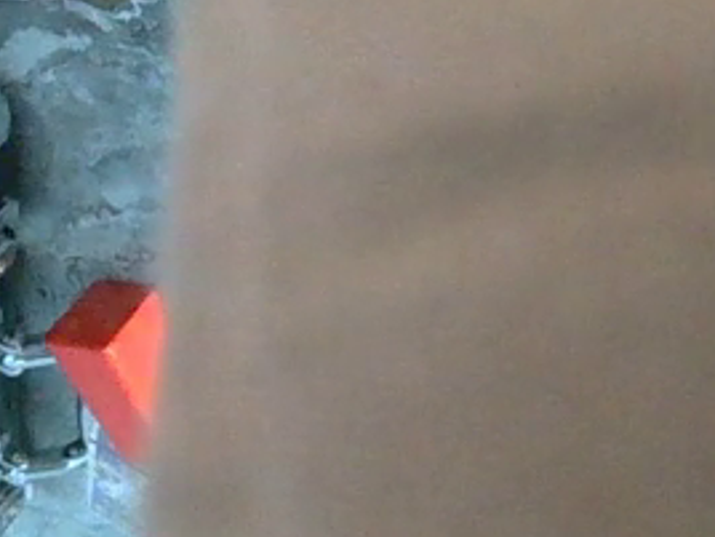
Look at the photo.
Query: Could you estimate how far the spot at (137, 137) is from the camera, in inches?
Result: About 11.2 in.
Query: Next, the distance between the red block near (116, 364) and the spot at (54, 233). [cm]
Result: Somewhere around 5.2 cm.
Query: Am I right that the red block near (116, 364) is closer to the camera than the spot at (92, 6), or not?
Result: Nope
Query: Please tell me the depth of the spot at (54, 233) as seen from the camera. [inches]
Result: Its depth is about 13.3 in.
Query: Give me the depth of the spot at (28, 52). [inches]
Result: That's 11.1 in.
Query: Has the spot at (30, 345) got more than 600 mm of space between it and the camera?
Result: Nope
